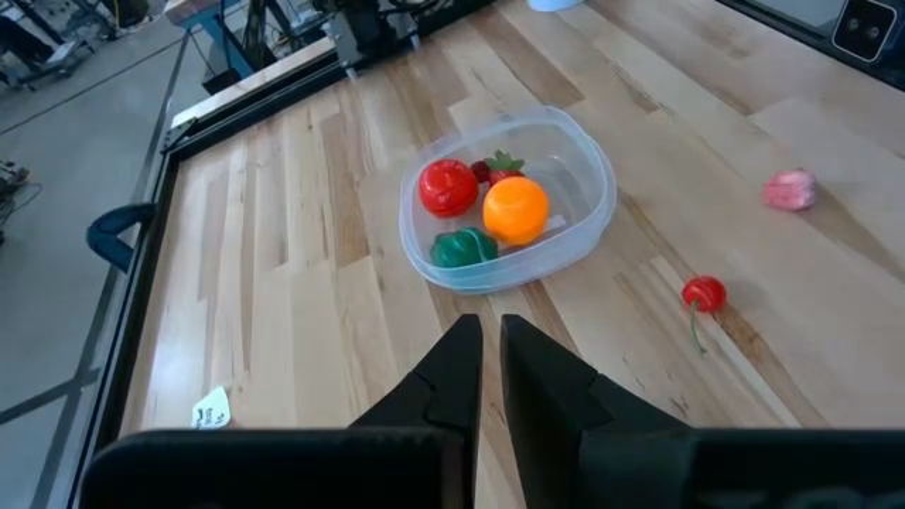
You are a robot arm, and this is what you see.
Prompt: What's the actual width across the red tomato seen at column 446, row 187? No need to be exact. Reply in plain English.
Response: It's about 54 millimetres across.

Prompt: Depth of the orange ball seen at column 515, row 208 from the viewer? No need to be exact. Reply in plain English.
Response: Close to 353 millimetres.

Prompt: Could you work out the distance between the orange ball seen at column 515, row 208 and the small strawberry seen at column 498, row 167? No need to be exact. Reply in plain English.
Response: Roughly 87 millimetres in a straight line.

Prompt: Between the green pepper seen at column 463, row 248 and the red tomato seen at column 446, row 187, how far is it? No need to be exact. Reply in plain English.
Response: Roughly 70 millimetres in a straight line.

